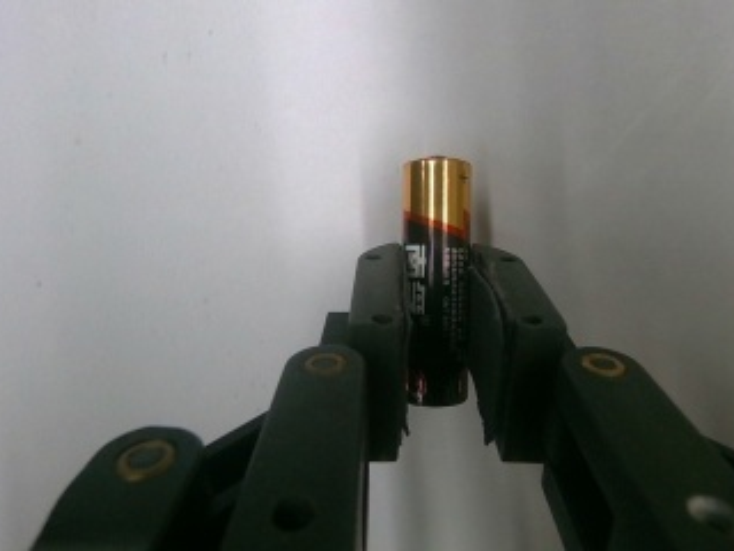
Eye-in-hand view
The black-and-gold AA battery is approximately 1.0 centimeters in width.
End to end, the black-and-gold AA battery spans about 4.4 centimeters.
